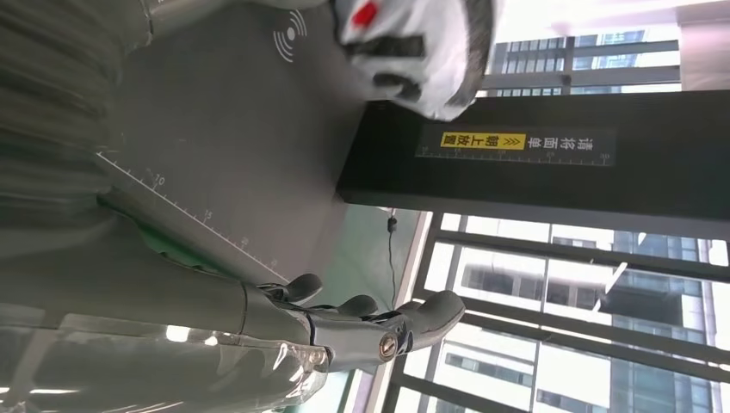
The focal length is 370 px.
The spot at column 410, row 155 is at a depth of 436 millimeters.
The spot at column 709, row 192 has a depth from the camera of 312 millimeters.
distance from the spot at column 423, row 138 to the spot at column 455, row 147 is roughly 42 millimeters
In the real scene, the spot at column 157, row 195 and the spot at column 709, row 192 are separated by 440 millimeters, point to point.
